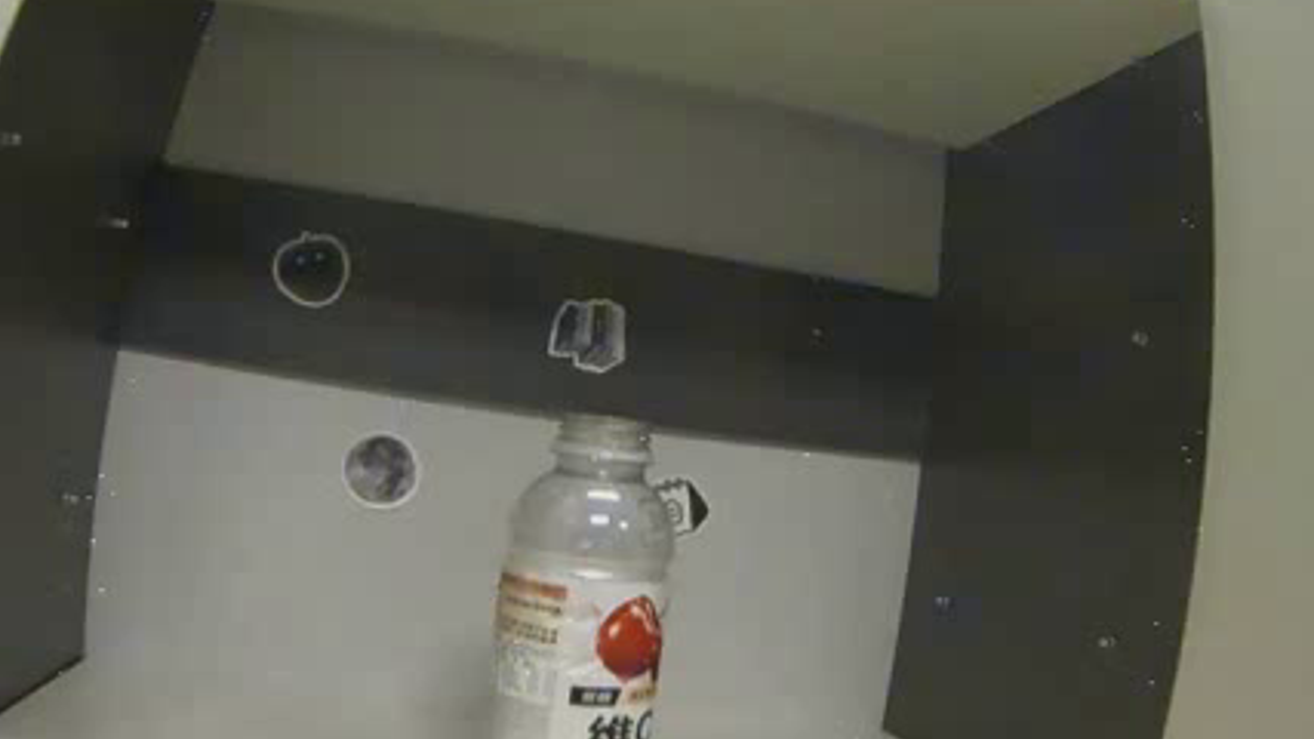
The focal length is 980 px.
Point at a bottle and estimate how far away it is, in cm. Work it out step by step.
Location: (583, 642)
Edges: (493, 631), (664, 651)
Apparent size = sqrt((664 - 493)^2 + (651 - 631)^2) = 172 px
True size: about 6.1 cm
Distance from the camera = focal length * true size / apparent size = 980 * 6.1 / 172 = 34.8 cm
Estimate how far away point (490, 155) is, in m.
0.55
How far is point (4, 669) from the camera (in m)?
0.35
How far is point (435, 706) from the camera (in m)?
0.52
